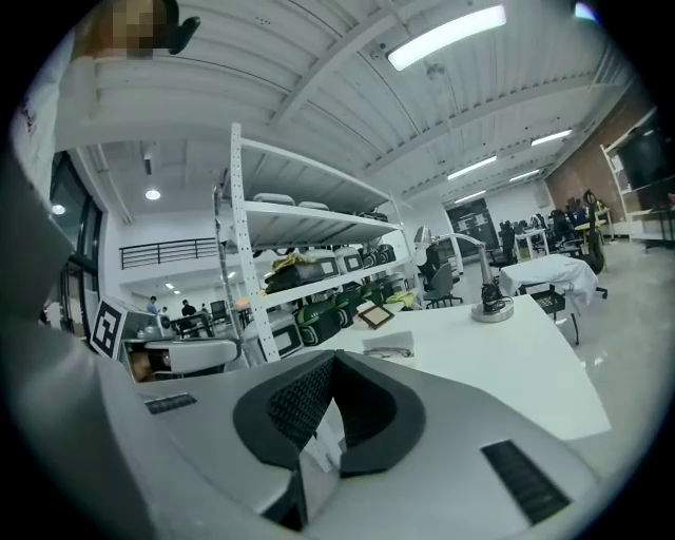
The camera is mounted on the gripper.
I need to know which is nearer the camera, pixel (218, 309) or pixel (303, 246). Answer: pixel (303, 246)
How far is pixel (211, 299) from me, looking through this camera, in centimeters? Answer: 462 centimeters
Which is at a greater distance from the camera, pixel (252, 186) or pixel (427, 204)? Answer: pixel (427, 204)
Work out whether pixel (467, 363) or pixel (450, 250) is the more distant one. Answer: pixel (450, 250)
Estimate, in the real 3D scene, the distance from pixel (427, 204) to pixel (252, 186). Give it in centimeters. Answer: 503 centimeters
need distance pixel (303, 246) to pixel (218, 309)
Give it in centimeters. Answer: 483 centimeters
